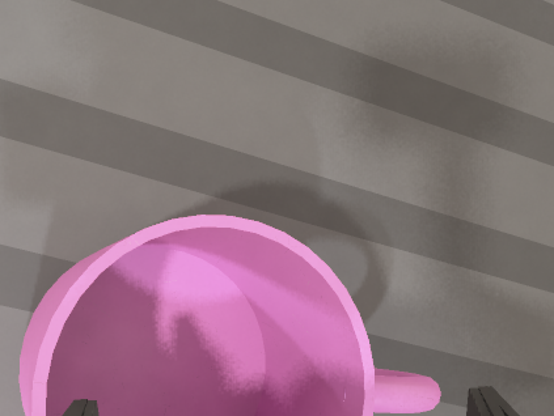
From this vantage point, how far off is the mug at pixel x=211, y=374 (cm)? Use a full sentence.
The z-distance from the camera to the mug at pixel x=211, y=374 is 25.1 centimeters.

From this vantage point, how far off is the point at x=270, y=304 (cm)? Use a full sentence.
The z-distance from the camera to the point at x=270, y=304 is 24.0 centimeters.

From this vantage point, how far off is the point at x=499, y=49 (cm)? Use a full sentence.
The z-distance from the camera to the point at x=499, y=49 is 31.7 centimeters.

From this vantage point, how far off is the point at x=550, y=357 (cm)? Use a full sentence.
The z-distance from the camera to the point at x=550, y=357 is 30.7 centimeters.

From this vantage point, how far off is the point at x=487, y=122 (cm)? Use a full sentence.
The z-distance from the camera to the point at x=487, y=122 is 31.0 centimeters.

From this vantage point, how far off is the point at x=409, y=60 (cm)? Use a full sentence.
The z-distance from the camera to the point at x=409, y=60 is 30.0 centimeters.

Length of the straight line joining the point at x=270, y=304 and the mug at pixel x=211, y=374 (cm)? Use a full sentence.
The direct distance between the point at x=270, y=304 and the mug at pixel x=211, y=374 works out to 3.4 centimeters.

How much distance separates the camera from the point at x=126, y=11 (cm)? Use a full sentence.
From the look of it, the point at x=126, y=11 is 26.0 centimeters from the camera.

